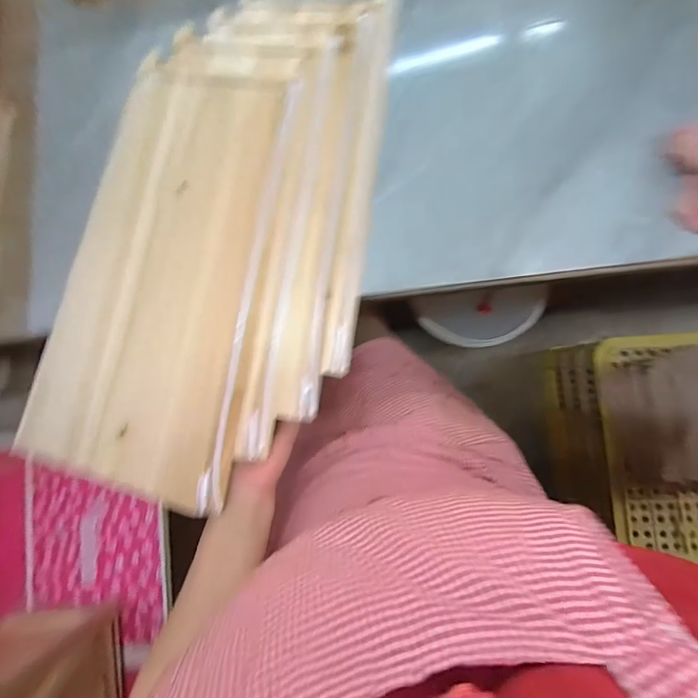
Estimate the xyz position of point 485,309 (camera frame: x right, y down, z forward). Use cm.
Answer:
(27.0, -8.1, 76.7)

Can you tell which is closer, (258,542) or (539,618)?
(539,618)

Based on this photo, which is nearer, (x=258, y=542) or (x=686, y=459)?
(x=258, y=542)

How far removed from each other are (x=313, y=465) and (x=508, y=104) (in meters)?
0.466

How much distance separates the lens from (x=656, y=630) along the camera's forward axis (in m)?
0.160

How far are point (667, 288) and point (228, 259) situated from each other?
95.8 centimetres

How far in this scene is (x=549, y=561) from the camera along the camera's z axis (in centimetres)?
19.5

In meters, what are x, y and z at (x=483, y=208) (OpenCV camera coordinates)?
(0.152, -0.160, 0.434)

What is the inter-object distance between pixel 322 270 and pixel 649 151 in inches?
13.92

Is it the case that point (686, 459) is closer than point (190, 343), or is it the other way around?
point (190, 343)

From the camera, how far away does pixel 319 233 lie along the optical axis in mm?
406

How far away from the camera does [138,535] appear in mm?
729

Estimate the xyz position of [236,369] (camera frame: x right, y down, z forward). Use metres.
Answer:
(-0.110, 0.019, 0.384)

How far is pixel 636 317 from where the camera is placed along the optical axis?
93.8 cm

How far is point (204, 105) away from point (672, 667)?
20.74 inches

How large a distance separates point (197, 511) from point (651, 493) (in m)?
0.772

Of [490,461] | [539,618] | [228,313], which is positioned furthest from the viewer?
[490,461]

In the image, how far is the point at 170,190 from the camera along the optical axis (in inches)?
15.84

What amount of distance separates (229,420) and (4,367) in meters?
0.927

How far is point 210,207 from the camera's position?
396 millimetres

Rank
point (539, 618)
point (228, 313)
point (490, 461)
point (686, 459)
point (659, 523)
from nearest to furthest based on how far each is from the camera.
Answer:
1. point (539, 618)
2. point (228, 313)
3. point (490, 461)
4. point (686, 459)
5. point (659, 523)

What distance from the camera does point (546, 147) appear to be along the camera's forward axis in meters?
0.405

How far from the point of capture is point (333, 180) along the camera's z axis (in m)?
0.409
